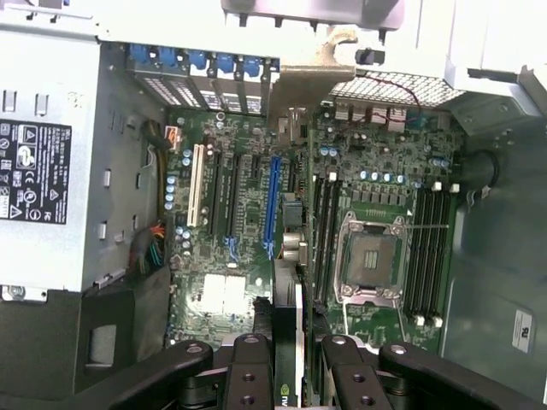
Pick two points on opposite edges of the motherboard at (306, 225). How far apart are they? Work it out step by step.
Physical span ~ 30.5 cm
Edges: (175, 224), (452, 228)
Apparent span = sqrt((452 - 175)**2 + (228 - 224)**2) = 277 px
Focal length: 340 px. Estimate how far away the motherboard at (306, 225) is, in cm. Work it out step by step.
Depth = focal length * physical span / apparent span = 340 * 30.5 / 277 = 37.4 cm
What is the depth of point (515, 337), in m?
0.271
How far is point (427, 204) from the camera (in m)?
0.368
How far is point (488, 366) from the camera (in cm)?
29.9
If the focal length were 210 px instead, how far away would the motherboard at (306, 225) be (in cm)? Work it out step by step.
Depth = focal length * physical span / apparent span = 210 * 30.5 / 277 = 23.1 cm
